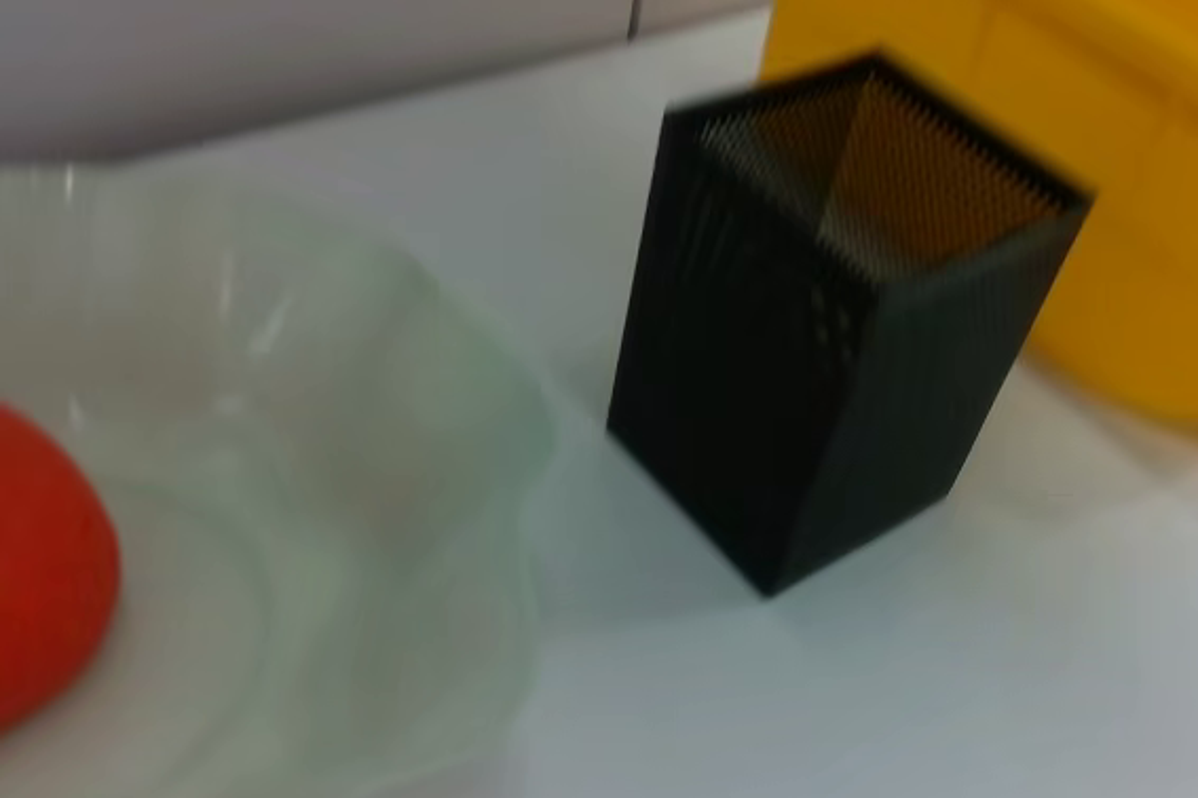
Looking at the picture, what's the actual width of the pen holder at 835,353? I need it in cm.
approximately 10.2 centimetres

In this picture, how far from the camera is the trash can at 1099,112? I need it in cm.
approximately 35.6 centimetres

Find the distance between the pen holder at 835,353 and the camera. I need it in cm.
approximately 27.3 centimetres

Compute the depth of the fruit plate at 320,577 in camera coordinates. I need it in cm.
approximately 31.2 centimetres

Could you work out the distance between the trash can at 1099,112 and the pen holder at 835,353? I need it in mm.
approximately 136 millimetres

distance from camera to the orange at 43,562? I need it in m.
approximately 0.250 metres

